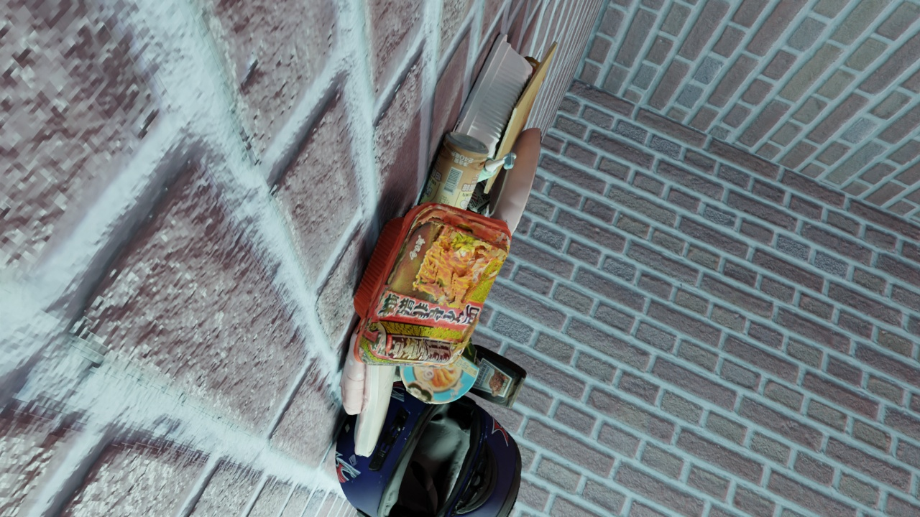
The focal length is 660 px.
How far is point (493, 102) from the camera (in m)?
0.878
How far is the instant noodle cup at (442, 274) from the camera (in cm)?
72.6
